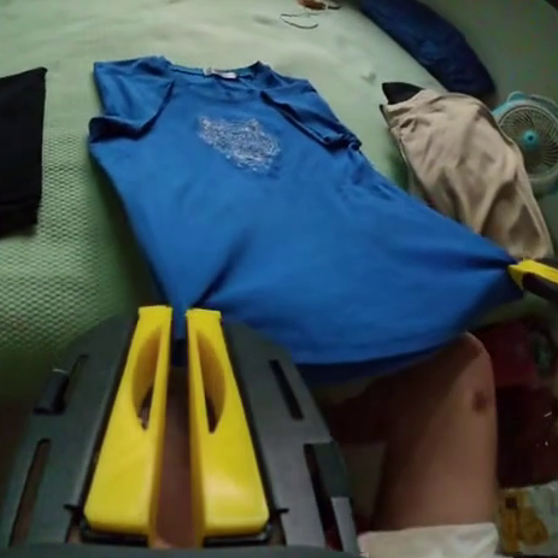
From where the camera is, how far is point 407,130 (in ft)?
2.749

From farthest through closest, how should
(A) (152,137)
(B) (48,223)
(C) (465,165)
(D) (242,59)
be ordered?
1. (D) (242,59)
2. (C) (465,165)
3. (A) (152,137)
4. (B) (48,223)

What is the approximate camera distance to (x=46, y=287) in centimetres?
44.3

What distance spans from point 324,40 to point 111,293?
4.961 feet

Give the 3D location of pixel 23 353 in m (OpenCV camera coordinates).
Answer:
(-0.386, 0.106, 0.407)

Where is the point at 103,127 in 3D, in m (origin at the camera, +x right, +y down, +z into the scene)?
(-0.324, -0.314, 0.578)

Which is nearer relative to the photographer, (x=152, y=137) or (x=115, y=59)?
(x=152, y=137)

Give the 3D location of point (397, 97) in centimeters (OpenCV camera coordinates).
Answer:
(37.7, -54.0, 94.8)

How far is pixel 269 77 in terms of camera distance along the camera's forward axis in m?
0.911

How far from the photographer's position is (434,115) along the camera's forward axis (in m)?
0.824

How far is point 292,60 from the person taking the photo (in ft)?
3.570

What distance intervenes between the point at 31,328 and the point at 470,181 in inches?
35.28

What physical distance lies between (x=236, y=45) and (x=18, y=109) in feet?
2.482

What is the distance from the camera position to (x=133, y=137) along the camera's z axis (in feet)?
1.980

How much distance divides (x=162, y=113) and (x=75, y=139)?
0.653ft

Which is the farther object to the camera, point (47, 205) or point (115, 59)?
point (115, 59)

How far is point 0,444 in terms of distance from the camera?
70.6cm

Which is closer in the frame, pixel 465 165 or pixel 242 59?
pixel 465 165

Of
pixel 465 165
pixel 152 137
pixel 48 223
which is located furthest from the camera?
pixel 465 165

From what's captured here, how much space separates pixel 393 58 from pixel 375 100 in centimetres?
79.6

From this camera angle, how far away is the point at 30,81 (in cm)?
58.3

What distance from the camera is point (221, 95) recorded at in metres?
0.799

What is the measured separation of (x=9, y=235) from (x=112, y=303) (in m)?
0.227
